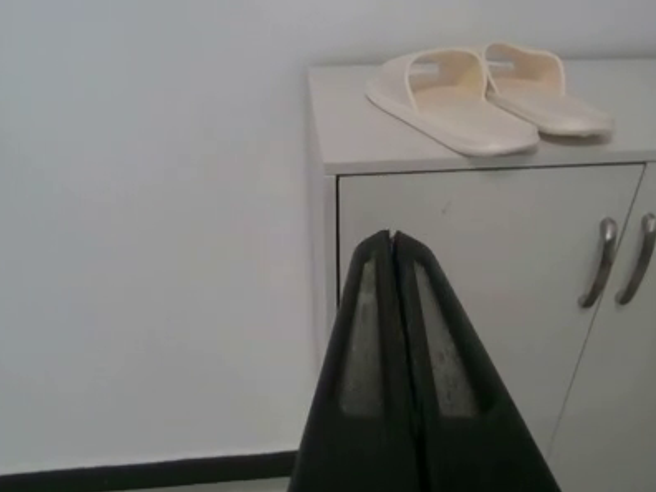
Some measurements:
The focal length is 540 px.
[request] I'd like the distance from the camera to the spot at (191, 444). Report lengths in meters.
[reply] It's roughly 0.869 meters from the lens.
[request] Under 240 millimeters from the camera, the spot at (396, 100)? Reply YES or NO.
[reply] NO
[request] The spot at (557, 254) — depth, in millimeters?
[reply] That's 426 millimeters.
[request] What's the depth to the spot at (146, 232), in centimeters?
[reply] Around 66.9 centimeters.
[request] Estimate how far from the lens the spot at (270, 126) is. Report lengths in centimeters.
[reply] Estimated at 61.8 centimeters.
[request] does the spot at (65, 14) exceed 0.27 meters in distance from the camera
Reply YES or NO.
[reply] YES
